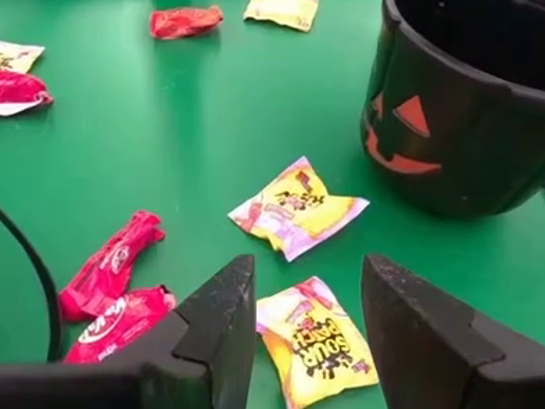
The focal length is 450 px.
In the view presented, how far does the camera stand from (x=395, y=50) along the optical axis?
291mm

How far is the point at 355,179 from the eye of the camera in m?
0.38

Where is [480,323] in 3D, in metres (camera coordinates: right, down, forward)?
(0.033, 0.019, 0.071)

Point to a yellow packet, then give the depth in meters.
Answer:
[308, 343], 0.257 meters

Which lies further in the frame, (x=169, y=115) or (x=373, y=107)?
(x=169, y=115)

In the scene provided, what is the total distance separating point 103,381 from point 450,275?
32.7 centimetres

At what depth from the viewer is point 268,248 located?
32.3 centimetres

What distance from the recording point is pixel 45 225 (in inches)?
12.29

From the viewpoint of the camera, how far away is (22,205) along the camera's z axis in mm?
320

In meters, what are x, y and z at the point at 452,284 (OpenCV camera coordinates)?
(0.128, 0.057, 0.322)

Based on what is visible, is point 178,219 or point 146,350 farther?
point 178,219

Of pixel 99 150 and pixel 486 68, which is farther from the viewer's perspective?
pixel 486 68

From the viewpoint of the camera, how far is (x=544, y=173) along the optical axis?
11.92 inches

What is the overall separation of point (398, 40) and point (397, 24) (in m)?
0.01

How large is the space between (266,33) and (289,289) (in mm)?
337

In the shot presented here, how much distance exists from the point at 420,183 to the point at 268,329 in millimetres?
158

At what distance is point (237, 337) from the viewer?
76mm

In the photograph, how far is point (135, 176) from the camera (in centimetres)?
35.2
